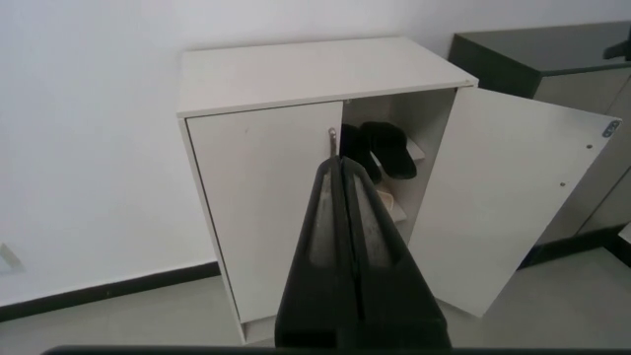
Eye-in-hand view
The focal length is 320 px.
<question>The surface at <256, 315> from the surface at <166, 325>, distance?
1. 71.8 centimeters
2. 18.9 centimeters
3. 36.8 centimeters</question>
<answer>3</answer>
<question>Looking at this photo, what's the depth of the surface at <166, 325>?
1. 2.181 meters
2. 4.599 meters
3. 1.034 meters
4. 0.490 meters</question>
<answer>3</answer>
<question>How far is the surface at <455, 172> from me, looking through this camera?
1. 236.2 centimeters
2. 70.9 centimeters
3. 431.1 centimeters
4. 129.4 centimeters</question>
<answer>2</answer>
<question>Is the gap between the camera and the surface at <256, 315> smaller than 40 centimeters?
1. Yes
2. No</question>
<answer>2</answer>
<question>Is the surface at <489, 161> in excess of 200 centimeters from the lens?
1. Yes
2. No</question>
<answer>2</answer>
